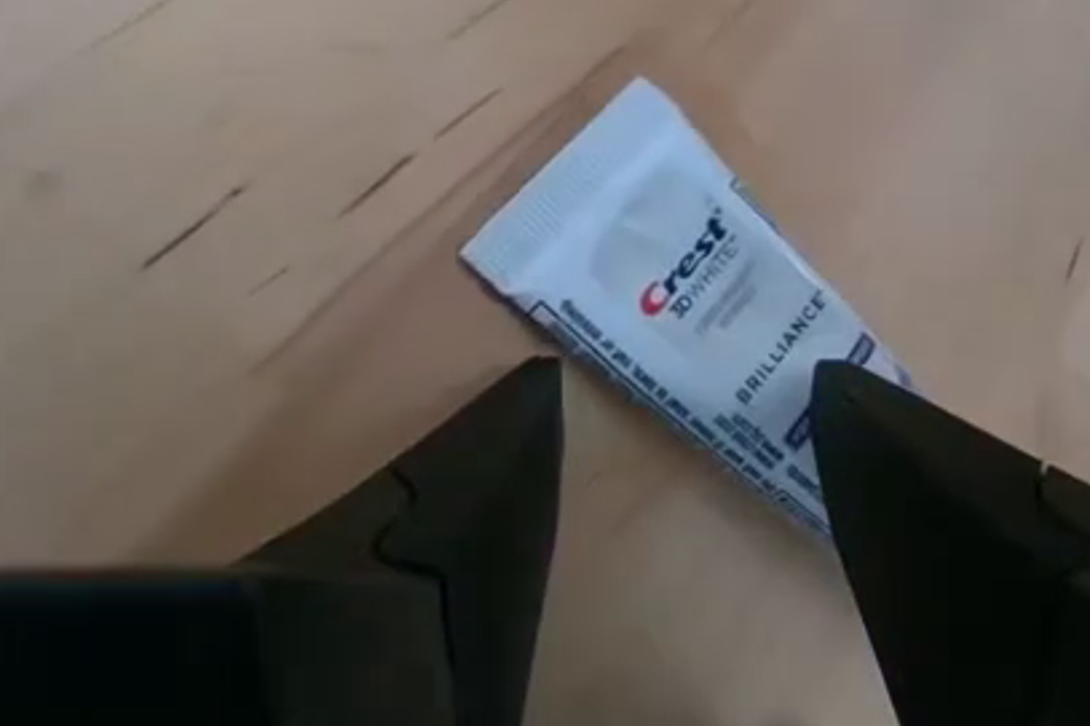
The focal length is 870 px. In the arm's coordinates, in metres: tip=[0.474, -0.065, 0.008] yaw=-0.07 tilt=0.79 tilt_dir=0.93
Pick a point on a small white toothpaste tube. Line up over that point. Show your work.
Small white toothpaste tube: at (670, 301)
Going straight down, the gripper lands at: (692, 405)
Offset right in the picture ≈ -0.004 m
Offset up in the picture ≈ 0.013 m
Picture right, in the arm's axes = (cos(yaw), sin(yaw)) = (cos(-0.07), sin(-0.07)) = (0.998, -0.070)
Picture up, in the arm's axes = (-sin(yaw), cos(yaw)) = (0.070, 0.998)
Move = offset right · picture right + offset up · picture up = -0.004 · (0.998, -0.070) + 0.013 · (0.070, 0.998) = (-0.003, 0.013) m
New position = tip + move = (0.474, -0.065) + (-0.003, 0.013) = (0.471, -0.052) m
Distance to move = √((-0.003)² + 0.013²) = 0.013 m
Already lined up (within 0.02 m)? 0.013 < 0.02, so yes
